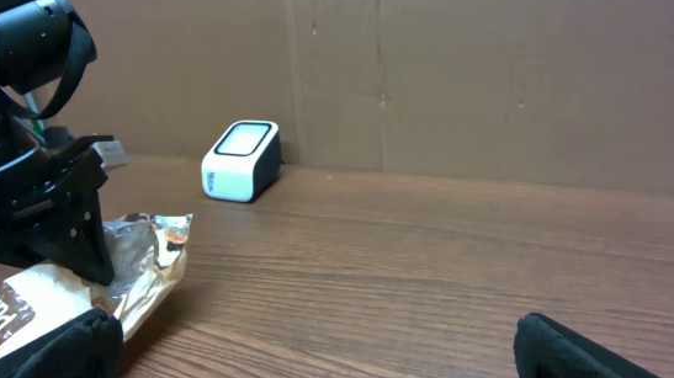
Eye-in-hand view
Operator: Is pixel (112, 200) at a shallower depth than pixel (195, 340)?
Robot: no
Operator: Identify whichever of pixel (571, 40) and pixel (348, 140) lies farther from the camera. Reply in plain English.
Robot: pixel (348, 140)
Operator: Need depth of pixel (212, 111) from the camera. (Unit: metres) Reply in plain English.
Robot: Close to 0.733 m.
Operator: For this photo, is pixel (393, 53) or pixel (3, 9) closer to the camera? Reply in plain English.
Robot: Pretty sure it's pixel (3, 9).
